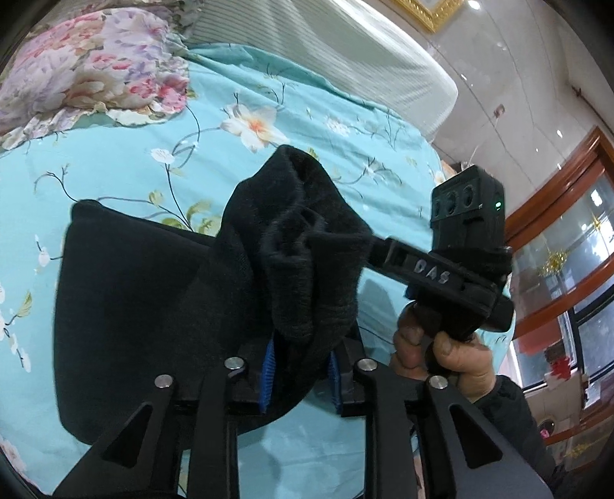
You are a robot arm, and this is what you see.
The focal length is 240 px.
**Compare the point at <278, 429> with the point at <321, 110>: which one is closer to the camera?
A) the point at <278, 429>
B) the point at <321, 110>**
A

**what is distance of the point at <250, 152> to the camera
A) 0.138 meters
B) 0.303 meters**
B

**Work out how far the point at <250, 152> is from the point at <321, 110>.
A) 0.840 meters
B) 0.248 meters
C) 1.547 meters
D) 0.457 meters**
B

